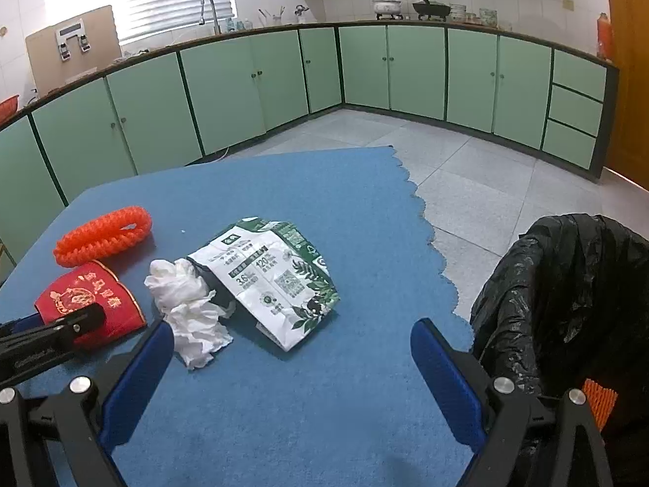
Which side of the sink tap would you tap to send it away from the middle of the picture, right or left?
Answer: Right.
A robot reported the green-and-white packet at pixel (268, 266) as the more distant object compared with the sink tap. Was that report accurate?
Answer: No.
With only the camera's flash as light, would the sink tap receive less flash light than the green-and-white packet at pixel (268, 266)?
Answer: Yes.
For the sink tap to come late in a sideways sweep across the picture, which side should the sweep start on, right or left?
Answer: Right.
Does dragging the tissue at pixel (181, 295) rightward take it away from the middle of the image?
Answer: No.
